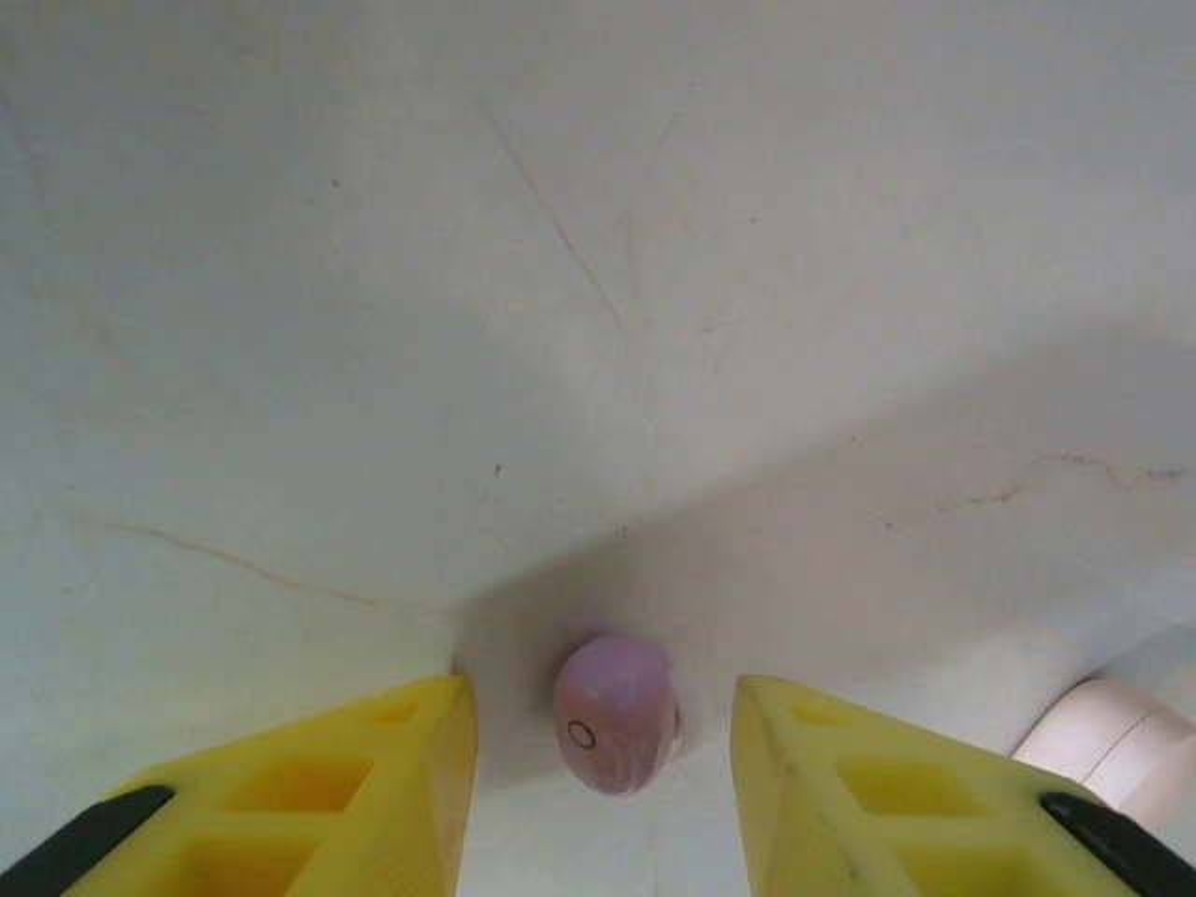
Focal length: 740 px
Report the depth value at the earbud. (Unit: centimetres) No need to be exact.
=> 9 centimetres
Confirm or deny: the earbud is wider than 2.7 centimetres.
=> no
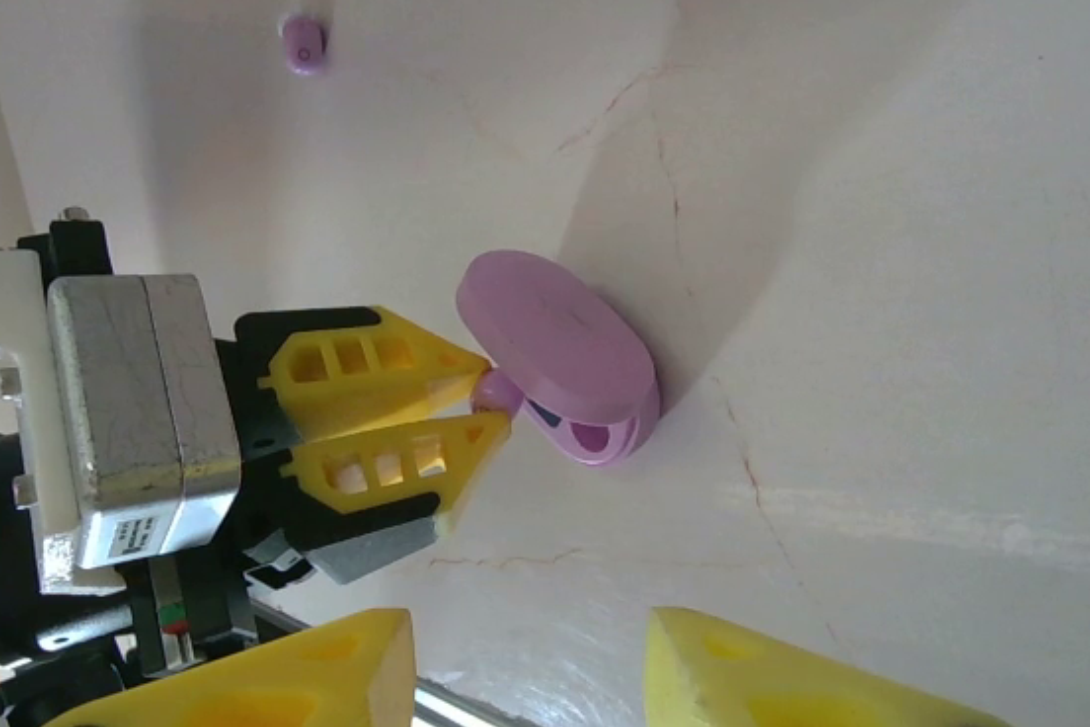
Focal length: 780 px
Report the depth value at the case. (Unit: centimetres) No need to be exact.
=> 19 centimetres
